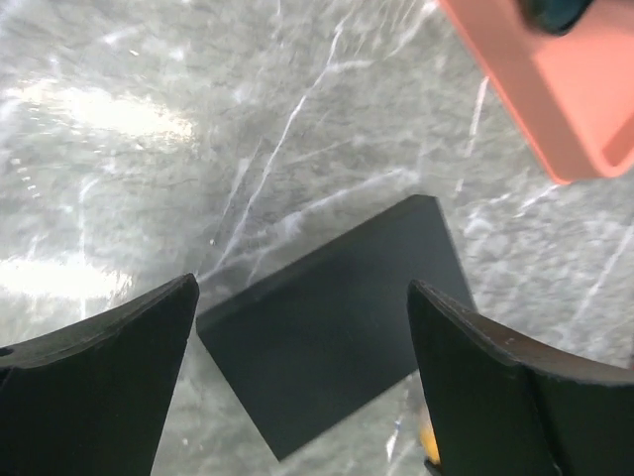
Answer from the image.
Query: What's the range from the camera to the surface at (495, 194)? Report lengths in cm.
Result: about 27.8 centimeters
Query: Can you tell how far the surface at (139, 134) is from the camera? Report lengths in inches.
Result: about 7.9 inches
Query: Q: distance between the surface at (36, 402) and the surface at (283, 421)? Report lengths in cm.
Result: about 18.5 centimeters
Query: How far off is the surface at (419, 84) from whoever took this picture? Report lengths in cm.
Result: about 24.5 centimeters
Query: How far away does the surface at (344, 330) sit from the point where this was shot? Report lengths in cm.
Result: about 23.0 centimeters
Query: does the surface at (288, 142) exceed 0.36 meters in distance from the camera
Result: no
